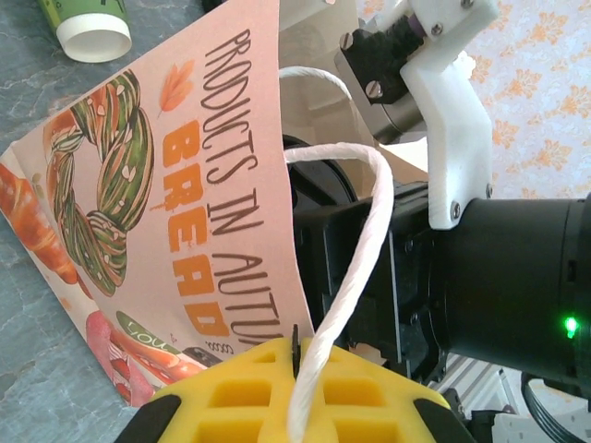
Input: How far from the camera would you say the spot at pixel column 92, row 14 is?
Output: 12.4 inches
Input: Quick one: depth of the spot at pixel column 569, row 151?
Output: 25.1 inches
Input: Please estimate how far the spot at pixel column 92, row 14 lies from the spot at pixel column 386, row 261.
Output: 13.9 inches
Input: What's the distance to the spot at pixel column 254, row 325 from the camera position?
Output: 4.4 inches
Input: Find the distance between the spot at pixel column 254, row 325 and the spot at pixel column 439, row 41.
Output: 4.3 inches
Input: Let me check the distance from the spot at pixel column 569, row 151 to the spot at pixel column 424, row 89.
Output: 27.3 inches
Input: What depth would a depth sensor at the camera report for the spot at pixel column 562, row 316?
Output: 3.6 inches
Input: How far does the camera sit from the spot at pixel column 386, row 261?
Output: 3.8 inches
